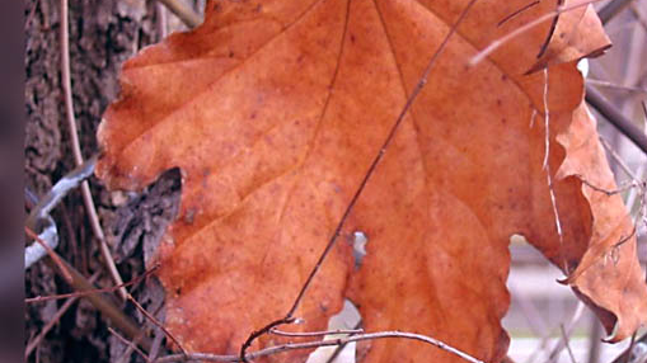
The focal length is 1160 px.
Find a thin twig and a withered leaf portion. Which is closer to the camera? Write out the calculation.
Thin twig: pixel (352, 339), depth ≈ 28.4 cm
Withered leaf portion: pixel (334, 114), depth ≈ 33.4 cm
Depths: 28.4 < 33.4
Answer: thin twig
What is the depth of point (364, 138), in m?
0.334
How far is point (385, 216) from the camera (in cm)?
33.1
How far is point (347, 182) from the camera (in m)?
0.333
